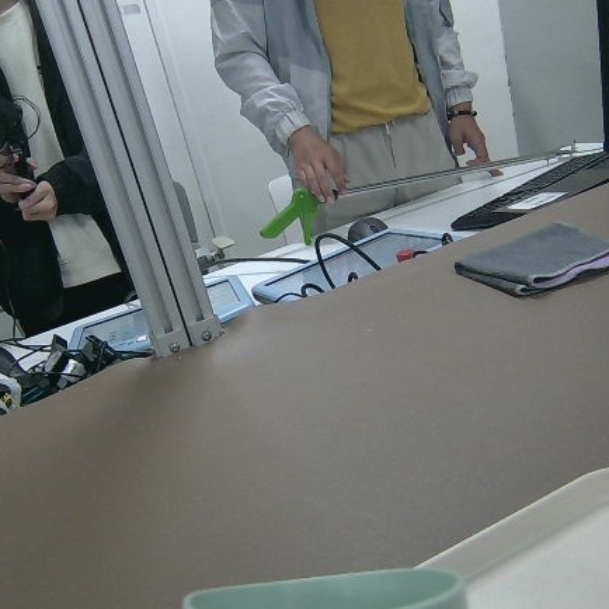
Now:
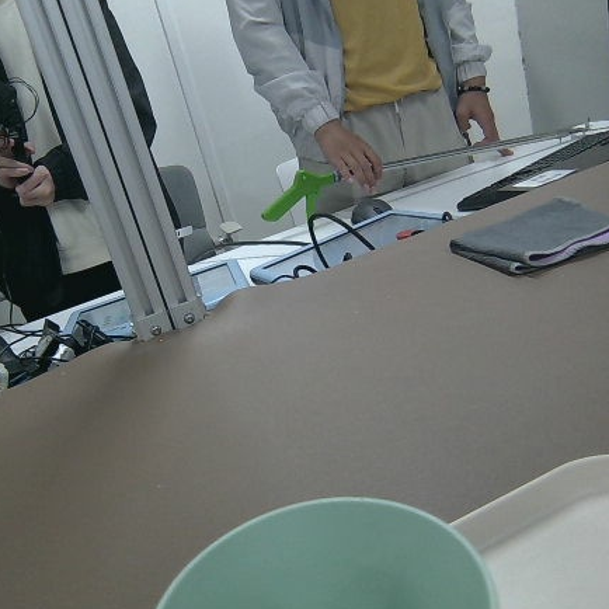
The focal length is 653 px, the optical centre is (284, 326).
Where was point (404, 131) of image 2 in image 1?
[395, 152]
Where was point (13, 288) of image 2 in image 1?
[14, 301]
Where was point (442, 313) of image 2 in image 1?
[453, 333]
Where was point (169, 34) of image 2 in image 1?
[163, 52]
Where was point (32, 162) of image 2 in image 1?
[35, 177]
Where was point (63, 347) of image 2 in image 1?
[73, 362]
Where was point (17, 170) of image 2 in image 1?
[20, 186]
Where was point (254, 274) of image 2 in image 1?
[257, 291]
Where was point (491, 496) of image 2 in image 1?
[516, 504]
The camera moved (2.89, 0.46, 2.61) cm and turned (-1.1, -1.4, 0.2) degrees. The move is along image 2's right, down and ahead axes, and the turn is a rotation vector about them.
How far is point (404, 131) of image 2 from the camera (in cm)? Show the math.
In image 1: (395, 152)
Lens distortion: small
Without the rotation = (395, 152) rotated by (1.1, 1.4, -0.2) degrees = (411, 137)
Parallax in x = 411 - 404 = 7 px, too small to triangulate
Estimated depth ≈ 145.4 cm
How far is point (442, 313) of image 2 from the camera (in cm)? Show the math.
In image 1: (453, 333)
Lens distortion: small
Without the rotation = (453, 333) rotated by (1.1, 1.4, -0.2) degrees = (470, 320)
Parallax in x = 470 - 442 = 28 px
Pixels from centre = 470 - 284 = 186 px
Depth = (focal length · move right - pixels from centre · move ahead) / parallax = (653 · 2.89 - 186 · 2.61) / 28 = (1887.17 - 485.46) / 28 = 1401.71 / 28 = 50.1 cm
